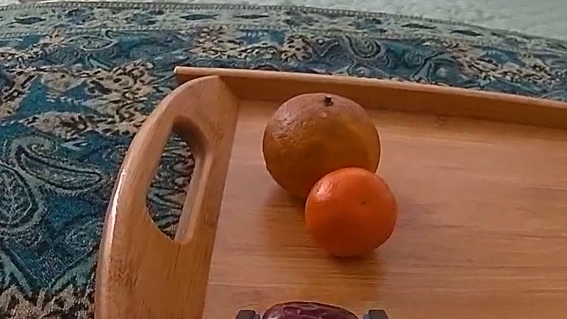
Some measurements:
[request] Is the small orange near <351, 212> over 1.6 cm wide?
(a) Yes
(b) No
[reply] a
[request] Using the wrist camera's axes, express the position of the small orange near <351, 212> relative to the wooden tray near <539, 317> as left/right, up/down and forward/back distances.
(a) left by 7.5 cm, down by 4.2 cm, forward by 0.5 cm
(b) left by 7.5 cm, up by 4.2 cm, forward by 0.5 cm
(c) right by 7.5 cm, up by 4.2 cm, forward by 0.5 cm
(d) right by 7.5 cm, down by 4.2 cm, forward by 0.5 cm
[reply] b
